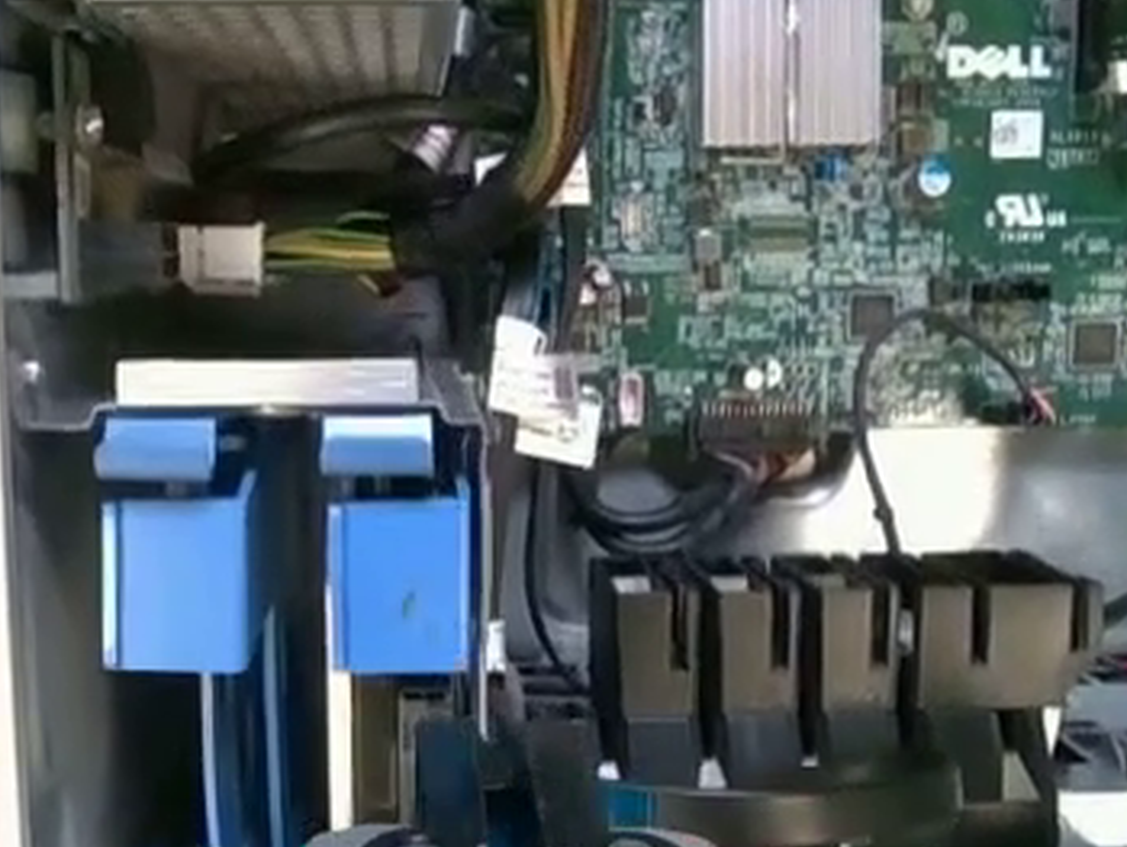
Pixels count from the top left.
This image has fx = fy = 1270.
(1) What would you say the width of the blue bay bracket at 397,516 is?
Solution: 2.2 centimeters.
